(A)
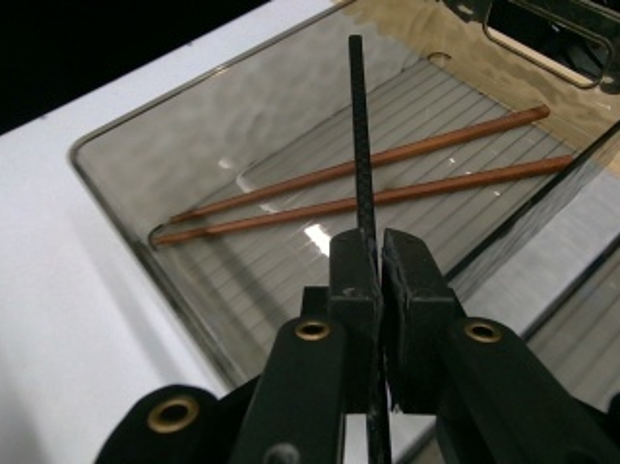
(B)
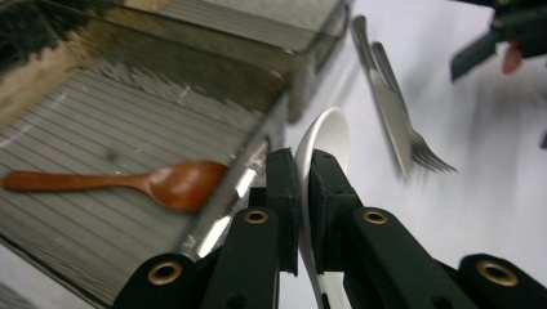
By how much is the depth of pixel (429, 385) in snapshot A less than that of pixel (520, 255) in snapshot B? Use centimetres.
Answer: 12.3 centimetres.
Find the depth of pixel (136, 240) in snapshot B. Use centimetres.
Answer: About 19.9 centimetres.
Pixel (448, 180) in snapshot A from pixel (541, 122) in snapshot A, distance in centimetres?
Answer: About 8.6 centimetres.
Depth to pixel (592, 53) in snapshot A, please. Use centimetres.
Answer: About 23.2 centimetres.
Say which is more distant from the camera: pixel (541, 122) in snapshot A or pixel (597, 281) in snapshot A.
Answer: Pixel (541, 122) in snapshot A.
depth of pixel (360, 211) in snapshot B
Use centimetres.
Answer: About 7.1 centimetres.
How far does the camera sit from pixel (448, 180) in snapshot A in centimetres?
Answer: About 24.7 centimetres.
